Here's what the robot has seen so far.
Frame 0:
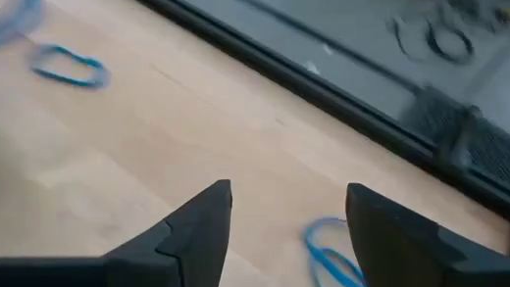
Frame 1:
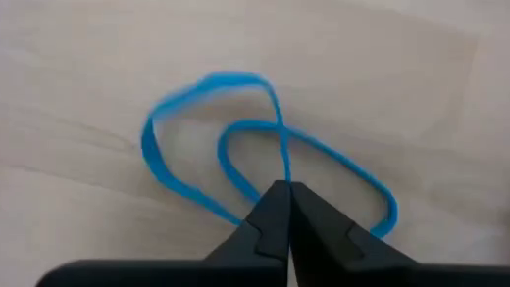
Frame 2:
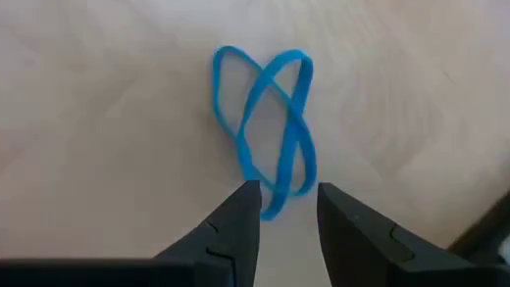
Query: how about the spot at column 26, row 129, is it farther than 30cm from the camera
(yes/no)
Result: No
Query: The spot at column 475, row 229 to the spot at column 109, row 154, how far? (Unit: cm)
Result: 20.6
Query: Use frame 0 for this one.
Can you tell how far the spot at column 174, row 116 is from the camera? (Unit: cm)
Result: 28.7
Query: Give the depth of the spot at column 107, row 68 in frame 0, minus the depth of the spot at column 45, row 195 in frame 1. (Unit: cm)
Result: 18.1
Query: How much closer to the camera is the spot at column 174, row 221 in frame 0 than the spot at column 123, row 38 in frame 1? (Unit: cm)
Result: 5.1
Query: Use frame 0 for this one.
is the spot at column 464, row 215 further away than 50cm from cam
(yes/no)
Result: No
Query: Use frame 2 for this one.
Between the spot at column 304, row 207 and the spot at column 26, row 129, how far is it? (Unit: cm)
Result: 13.1
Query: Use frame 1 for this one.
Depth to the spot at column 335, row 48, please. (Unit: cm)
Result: 12.4
